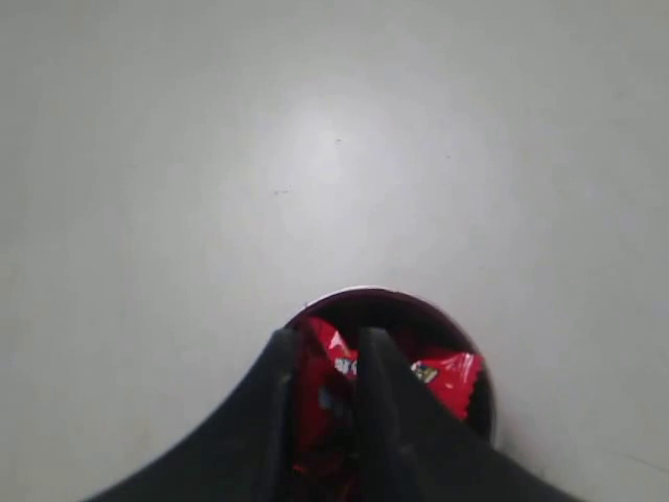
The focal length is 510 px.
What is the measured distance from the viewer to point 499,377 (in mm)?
206

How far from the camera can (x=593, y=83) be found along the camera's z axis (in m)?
0.254

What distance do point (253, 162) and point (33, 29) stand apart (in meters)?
0.225

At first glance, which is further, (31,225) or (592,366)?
(31,225)

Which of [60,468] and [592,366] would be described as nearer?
[592,366]

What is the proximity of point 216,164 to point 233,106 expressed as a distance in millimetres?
40

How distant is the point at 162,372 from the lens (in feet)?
0.784

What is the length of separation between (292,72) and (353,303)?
188mm

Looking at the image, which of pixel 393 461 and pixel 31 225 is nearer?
pixel 393 461

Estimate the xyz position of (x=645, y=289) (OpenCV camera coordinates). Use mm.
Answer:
(125, 24, 208)

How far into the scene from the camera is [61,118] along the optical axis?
0.328 meters

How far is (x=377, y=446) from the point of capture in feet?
0.277

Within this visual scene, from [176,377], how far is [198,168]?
0.112 metres

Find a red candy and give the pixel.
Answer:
[333,352]

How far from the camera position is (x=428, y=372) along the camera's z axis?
0.438 ft

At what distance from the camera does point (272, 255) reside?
252mm

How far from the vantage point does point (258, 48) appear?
0.315 meters

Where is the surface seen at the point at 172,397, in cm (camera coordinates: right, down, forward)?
(-7.2, 7.6, 23.3)
